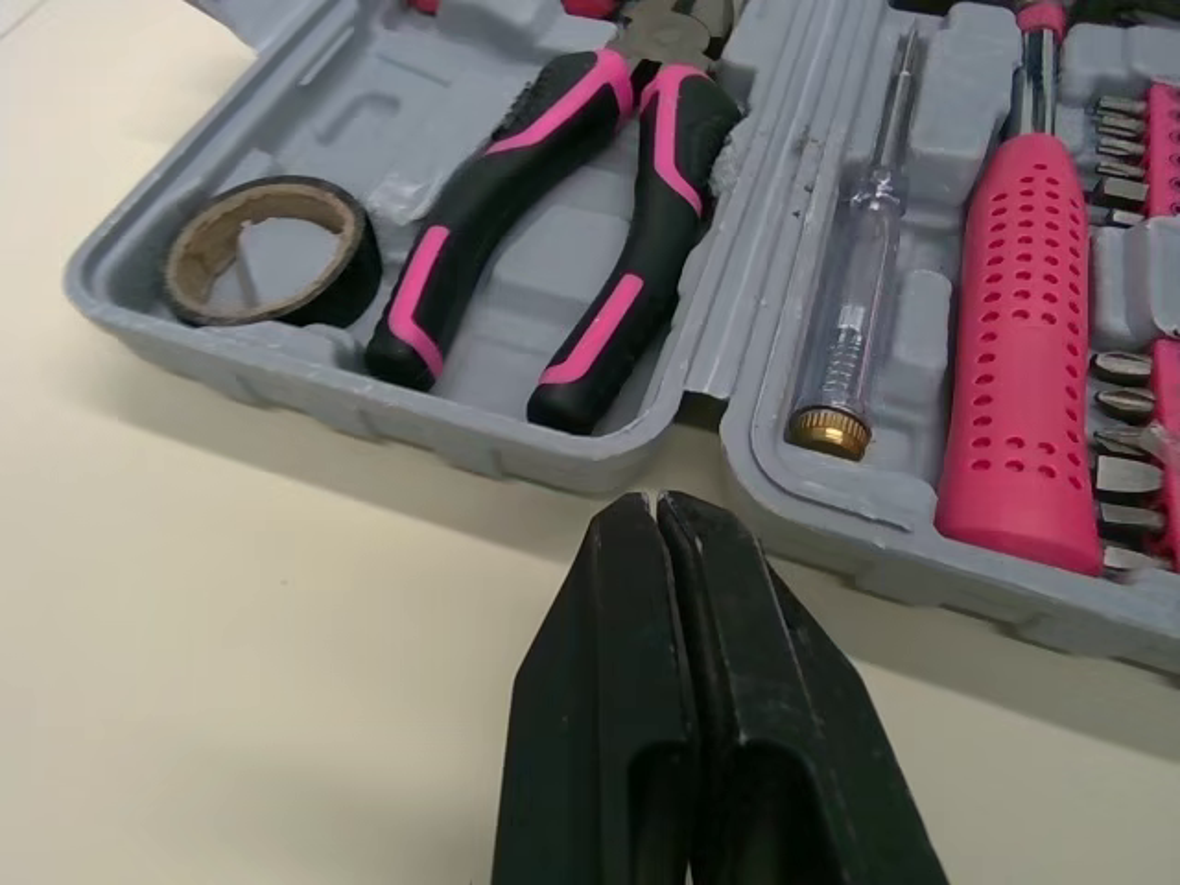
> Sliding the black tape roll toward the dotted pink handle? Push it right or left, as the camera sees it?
right
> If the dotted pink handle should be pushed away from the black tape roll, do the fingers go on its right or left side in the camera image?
left
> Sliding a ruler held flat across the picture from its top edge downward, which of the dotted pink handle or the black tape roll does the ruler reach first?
the black tape roll
